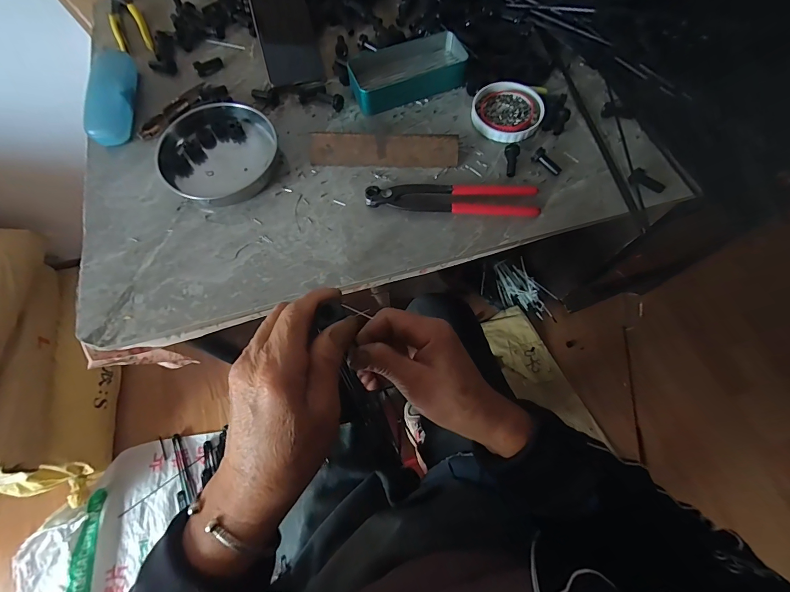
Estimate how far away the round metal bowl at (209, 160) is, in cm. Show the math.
Opposite edges: (156, 154), (277, 154)
Physical size ~ 14.7 cm
Size in pixels = 277 - 156 = 121 px
Focal length ~ 360 px
Depth = focal length * physical size / size in pixels = 360 * 14.7 / 121 = 43.7 cm
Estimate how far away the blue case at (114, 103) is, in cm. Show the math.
Opposite edges: (116, 49), (105, 146)
Physical size ~ 12.9 cm
Size in pixels = sqrt((116 - 105)**2 + (146 - 49)**2) = 98 px
Depth = focal length * physical size / size in pixels = 360 * 12.9 / 98 = 47.4 cm
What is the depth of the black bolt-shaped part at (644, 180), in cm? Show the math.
Opposite edges: (630, 173), (664, 190)
Physical size ~ 4.3 cm
Size in pixels = sqrt((664 - 630)**2 + (190 - 173)**2) = 38 px
Depth = focal length * physical size / size in pixels = 360 * 4.3 / 38 = 40.7 cm
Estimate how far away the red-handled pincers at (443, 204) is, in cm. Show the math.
Opposite edges: (366, 205), (538, 207)
Physical size ~ 19.8 cm
Size in pixels = sqrt((538 - 366)**2 + (207 - 205)**2) = 172 px
Depth = focal length * physical size / size in pixels = 360 * 19.8 / 172 = 41.4 cm
